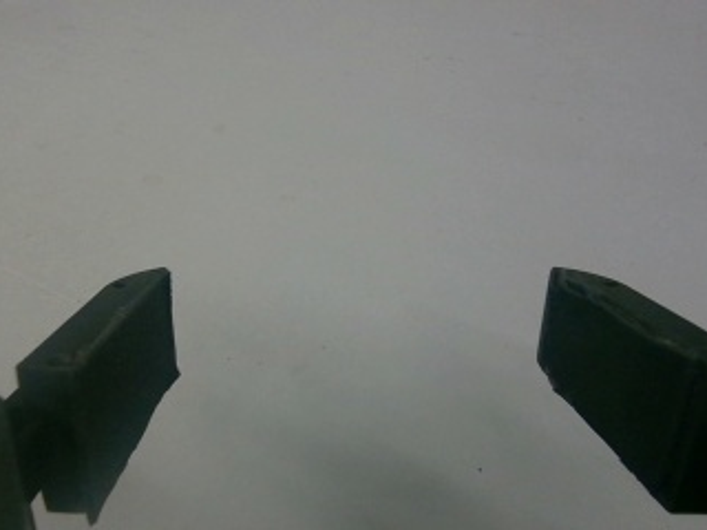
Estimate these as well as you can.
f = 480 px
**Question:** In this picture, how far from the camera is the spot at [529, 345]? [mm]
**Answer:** Approximately 153 mm.

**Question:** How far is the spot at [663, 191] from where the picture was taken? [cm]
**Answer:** Approximately 20.4 cm.

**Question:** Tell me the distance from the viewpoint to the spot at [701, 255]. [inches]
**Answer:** Approximately 7.1 in.

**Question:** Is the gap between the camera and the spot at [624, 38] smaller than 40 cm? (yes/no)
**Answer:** Yes.

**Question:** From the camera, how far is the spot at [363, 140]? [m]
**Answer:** Approximately 0.219 m.

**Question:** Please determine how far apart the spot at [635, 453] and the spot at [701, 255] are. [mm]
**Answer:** Approximately 134 mm.

